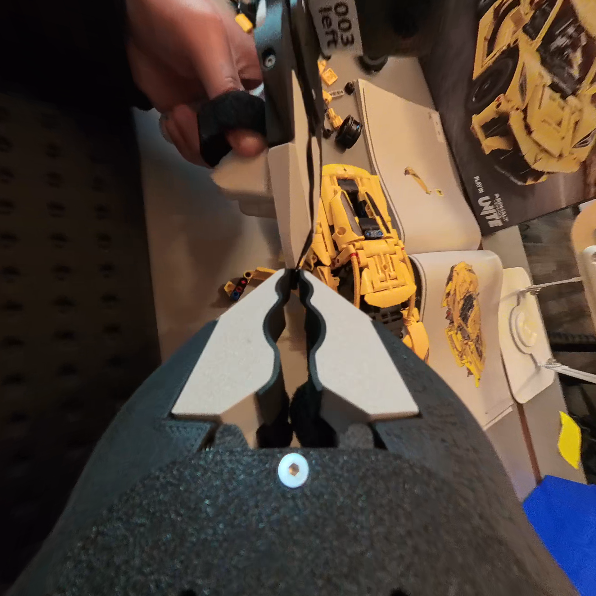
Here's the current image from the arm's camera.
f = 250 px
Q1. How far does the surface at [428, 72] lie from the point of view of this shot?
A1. approx. 44.5 cm

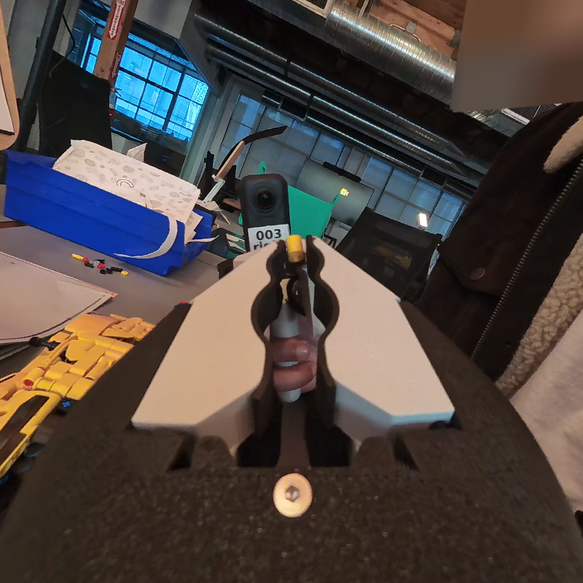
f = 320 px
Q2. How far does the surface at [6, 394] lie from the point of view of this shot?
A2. approx. 18.6 cm

